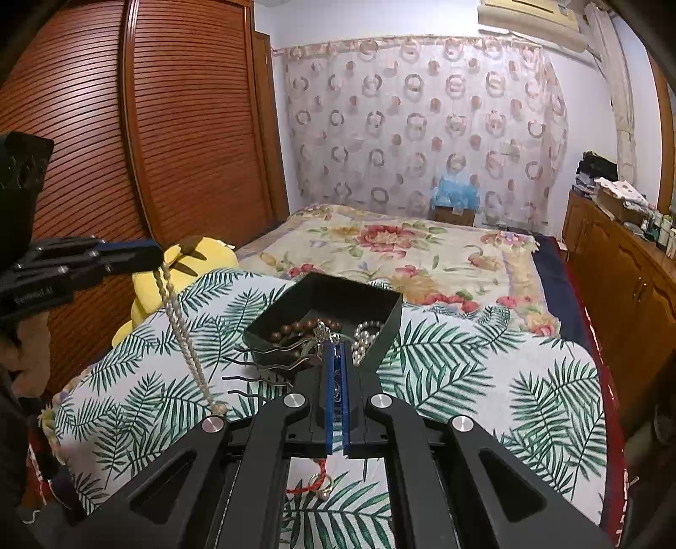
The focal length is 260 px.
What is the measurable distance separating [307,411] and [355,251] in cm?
104.9

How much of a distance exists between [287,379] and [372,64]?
2.19 metres

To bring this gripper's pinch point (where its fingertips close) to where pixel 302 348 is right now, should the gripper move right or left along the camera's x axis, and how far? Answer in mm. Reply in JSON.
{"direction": "left", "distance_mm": 38}

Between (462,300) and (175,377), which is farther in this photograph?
(462,300)

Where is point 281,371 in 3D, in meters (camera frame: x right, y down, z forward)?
(-0.059, 0.093, 0.264)

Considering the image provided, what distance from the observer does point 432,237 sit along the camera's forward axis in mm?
1169

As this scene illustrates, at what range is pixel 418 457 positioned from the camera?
5.4cm

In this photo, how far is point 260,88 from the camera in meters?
1.05

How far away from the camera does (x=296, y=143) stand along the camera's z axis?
6.823 feet

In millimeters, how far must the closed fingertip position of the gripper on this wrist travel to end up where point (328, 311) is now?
223

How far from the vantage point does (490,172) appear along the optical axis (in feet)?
5.24

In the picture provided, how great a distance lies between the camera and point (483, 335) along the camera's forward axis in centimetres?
28.3

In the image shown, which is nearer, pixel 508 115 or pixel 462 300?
pixel 462 300

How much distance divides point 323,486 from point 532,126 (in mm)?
2213

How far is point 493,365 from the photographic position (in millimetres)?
247

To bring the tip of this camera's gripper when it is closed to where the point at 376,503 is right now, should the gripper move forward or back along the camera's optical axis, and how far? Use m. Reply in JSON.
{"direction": "forward", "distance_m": 0.023}

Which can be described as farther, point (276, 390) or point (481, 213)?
point (481, 213)

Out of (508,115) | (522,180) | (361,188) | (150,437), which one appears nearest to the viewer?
(150,437)

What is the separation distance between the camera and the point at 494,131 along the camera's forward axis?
1409 millimetres

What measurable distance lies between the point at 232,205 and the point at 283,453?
1258 millimetres

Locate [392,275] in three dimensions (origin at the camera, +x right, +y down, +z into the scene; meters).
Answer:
(0.199, -0.035, 0.919)

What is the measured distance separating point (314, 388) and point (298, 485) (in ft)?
0.52

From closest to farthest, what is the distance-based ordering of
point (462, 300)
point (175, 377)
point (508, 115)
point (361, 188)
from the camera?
point (175, 377)
point (462, 300)
point (508, 115)
point (361, 188)

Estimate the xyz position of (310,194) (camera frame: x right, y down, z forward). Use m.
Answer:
(-0.249, -0.844, 2.325)

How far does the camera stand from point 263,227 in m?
1.39

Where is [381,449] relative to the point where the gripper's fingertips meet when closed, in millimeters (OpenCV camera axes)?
(12, 13, -63)

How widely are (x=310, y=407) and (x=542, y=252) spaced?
135.5 centimetres
